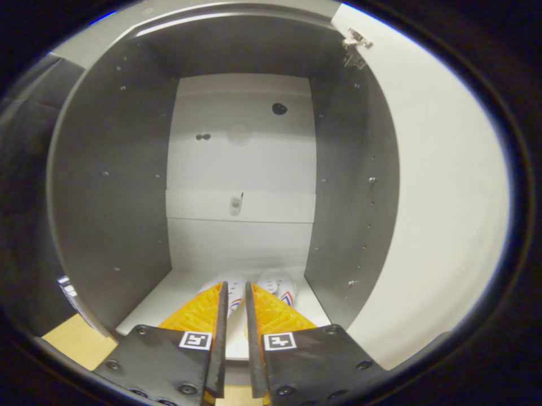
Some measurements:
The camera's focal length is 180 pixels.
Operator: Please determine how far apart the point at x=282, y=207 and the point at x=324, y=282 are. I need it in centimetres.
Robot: 20.5
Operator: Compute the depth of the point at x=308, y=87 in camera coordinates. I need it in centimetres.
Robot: 40.1
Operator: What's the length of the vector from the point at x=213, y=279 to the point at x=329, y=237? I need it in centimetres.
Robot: 25.9
